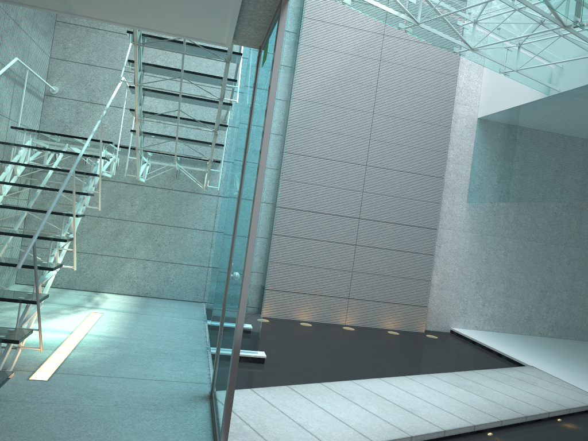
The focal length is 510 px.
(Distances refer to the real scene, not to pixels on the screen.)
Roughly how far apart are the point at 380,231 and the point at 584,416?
110 inches

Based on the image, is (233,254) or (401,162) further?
(401,162)

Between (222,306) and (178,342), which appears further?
(178,342)

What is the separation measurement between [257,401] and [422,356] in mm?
2423

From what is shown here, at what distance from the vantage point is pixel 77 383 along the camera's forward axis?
9.33 ft

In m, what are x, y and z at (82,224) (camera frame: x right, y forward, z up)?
(-2.28, 5.48, -0.24)

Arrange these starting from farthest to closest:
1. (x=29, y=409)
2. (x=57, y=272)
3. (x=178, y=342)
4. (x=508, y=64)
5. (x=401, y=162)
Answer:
(x=401, y=162), (x=57, y=272), (x=508, y=64), (x=178, y=342), (x=29, y=409)

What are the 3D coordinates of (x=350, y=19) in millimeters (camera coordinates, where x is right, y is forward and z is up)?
(655, 5893, 2120)

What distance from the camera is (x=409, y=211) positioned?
19.8 ft

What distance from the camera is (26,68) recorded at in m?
4.51

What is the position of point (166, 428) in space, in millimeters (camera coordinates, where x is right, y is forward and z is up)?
(-607, 2430, -1078)

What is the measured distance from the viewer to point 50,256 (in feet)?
11.1

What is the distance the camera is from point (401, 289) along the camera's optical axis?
6.00m

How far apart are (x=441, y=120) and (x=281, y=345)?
3.35m

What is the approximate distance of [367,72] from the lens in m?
5.93

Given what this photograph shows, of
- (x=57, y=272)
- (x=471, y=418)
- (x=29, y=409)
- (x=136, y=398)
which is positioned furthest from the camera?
(x=57, y=272)

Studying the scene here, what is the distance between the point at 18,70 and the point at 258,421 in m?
3.81

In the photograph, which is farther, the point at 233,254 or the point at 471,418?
the point at 471,418

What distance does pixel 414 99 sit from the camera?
19.8 ft

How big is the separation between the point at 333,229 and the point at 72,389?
358 cm

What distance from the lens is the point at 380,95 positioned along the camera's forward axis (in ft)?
19.6

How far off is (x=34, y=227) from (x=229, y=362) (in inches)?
158

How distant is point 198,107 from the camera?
18.8ft
